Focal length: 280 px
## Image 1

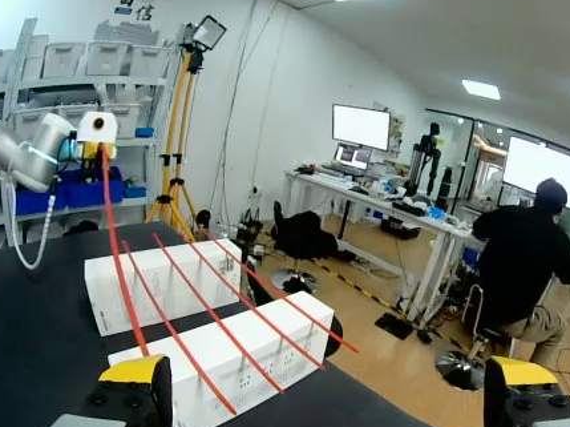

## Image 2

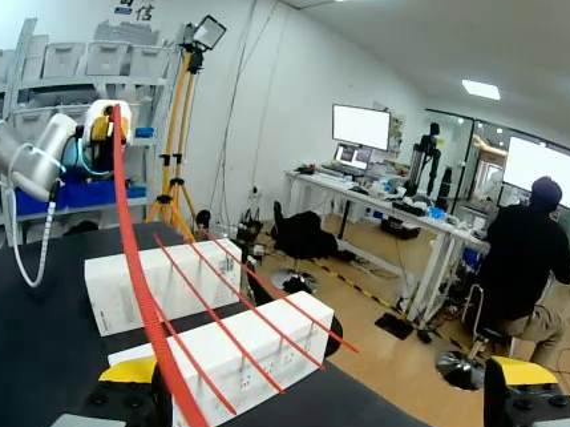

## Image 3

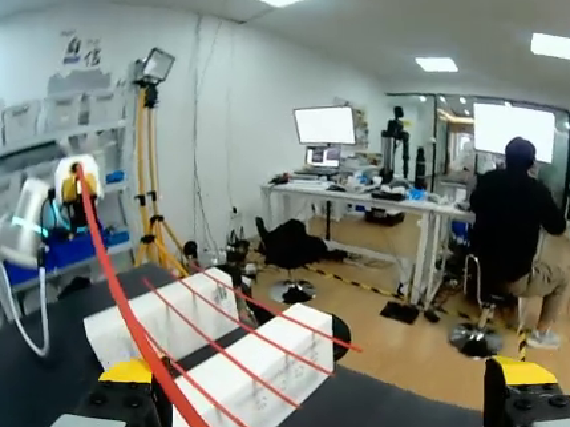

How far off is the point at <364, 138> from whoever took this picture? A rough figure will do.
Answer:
around 509 cm
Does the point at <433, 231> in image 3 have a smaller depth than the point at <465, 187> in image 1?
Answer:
yep
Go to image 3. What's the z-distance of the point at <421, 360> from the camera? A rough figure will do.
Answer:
around 125 cm
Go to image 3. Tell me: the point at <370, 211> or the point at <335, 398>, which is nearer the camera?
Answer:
the point at <335, 398>
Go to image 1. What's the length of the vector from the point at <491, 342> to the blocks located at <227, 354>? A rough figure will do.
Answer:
around 214 cm
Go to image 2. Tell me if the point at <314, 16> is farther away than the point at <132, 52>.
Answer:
yep
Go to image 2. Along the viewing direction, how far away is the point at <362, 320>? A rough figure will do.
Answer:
around 176 cm
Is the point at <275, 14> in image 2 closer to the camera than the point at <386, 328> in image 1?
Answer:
nope
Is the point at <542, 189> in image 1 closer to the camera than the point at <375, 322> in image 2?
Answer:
yep
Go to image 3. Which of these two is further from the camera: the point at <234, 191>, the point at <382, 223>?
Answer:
the point at <382, 223>
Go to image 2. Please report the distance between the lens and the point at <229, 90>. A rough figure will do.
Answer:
around 258 cm
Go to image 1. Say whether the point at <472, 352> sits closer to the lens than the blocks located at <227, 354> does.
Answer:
nope
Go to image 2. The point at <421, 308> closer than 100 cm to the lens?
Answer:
nope
